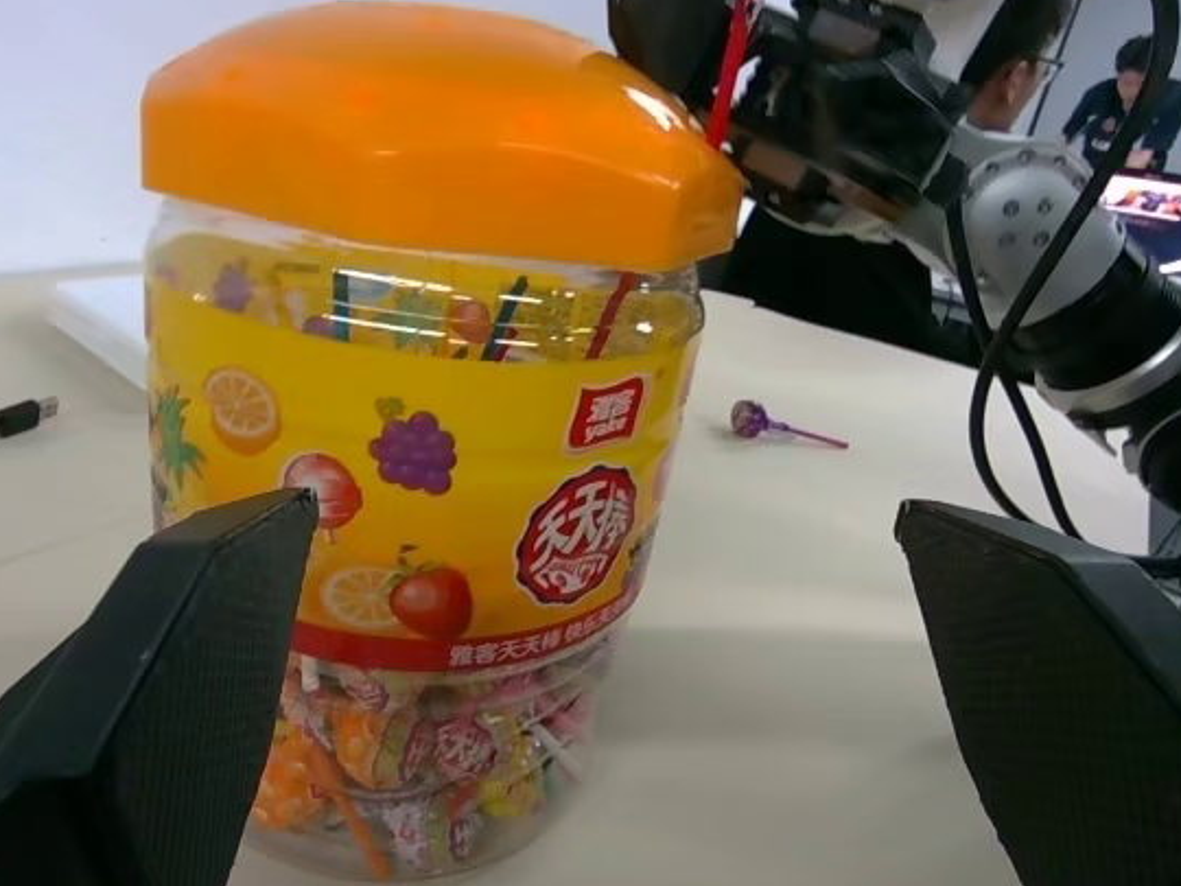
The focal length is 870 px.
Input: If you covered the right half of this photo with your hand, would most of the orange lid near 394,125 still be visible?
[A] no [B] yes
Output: B
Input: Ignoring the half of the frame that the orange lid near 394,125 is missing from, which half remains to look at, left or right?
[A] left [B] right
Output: A
